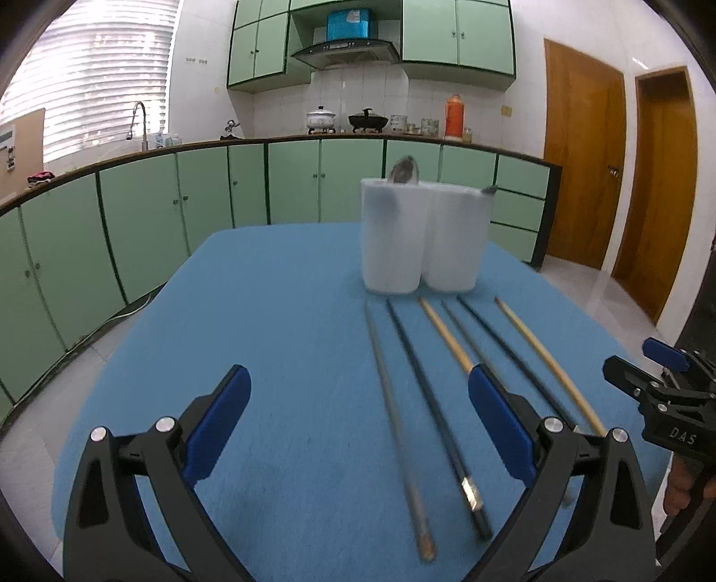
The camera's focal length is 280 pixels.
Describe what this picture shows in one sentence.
A gripper with blue pads reaches over a blue table holding a row of thin sticks and two white containers, in a kitchen with green cabinets.
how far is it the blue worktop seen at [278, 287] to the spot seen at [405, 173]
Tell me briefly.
Approximately 20.1 cm.
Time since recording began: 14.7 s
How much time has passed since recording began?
14.7 seconds have passed since recording began.
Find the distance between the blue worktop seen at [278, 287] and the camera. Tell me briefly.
31.5 cm.
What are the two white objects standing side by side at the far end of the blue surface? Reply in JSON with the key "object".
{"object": "cups"}
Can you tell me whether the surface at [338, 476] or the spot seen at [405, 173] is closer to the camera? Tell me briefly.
The surface at [338, 476] is nearer the lens.
